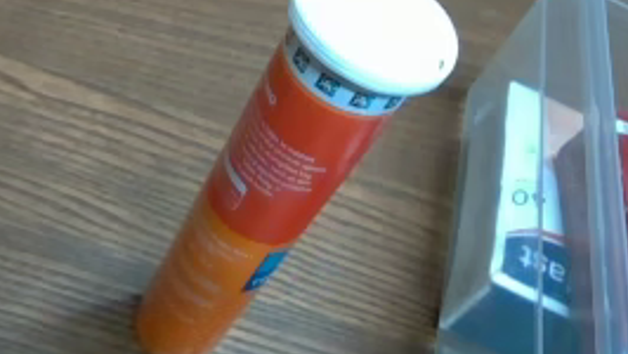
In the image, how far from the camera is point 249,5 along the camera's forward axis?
352 mm

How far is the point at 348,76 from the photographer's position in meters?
0.137

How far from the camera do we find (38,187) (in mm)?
248

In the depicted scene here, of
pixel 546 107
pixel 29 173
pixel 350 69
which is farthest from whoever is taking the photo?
pixel 546 107

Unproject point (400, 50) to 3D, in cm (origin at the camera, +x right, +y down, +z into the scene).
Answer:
(1.5, -2.3, 14.1)

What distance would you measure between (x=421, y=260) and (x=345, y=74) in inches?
6.99

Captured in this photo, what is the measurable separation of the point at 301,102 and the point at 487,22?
0.305 meters

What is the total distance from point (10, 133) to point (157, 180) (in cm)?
5.4

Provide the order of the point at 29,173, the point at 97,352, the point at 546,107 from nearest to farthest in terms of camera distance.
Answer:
the point at 97,352, the point at 29,173, the point at 546,107

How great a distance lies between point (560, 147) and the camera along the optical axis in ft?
0.854

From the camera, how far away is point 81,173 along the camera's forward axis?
0.850ft

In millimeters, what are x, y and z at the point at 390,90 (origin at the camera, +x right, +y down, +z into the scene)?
(13, -15, 138)

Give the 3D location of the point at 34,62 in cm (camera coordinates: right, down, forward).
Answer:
(-10.6, -4.3, 27.8)

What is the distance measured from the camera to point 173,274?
0.203m

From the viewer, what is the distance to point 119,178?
26.5cm

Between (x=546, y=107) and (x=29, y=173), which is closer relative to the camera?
(x=29, y=173)

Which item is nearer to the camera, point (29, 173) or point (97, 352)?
point (97, 352)

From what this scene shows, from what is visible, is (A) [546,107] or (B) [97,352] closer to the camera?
(B) [97,352]

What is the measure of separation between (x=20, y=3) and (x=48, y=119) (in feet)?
0.198

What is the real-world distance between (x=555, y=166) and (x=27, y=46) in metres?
0.194

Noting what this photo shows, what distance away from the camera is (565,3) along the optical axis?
290 mm

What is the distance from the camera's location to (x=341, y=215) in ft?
0.980

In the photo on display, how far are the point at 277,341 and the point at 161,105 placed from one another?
0.333 feet
